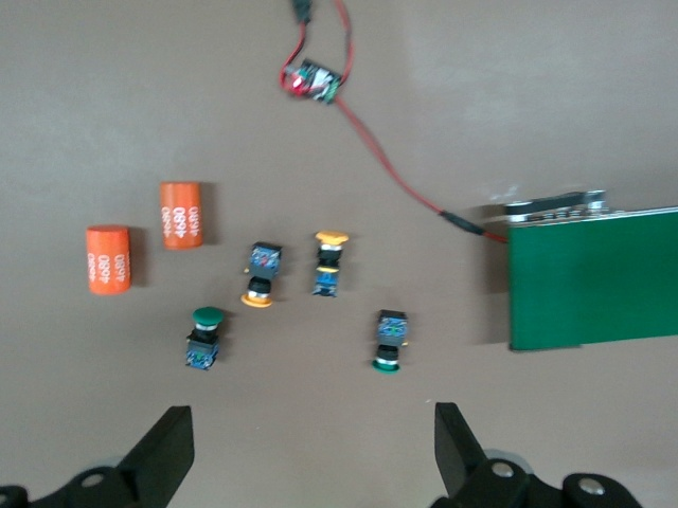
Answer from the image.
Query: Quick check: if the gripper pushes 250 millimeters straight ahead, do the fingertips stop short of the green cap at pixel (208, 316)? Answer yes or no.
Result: Yes.
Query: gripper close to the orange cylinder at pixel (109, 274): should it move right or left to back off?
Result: Right.
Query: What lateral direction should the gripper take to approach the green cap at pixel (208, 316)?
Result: Left.
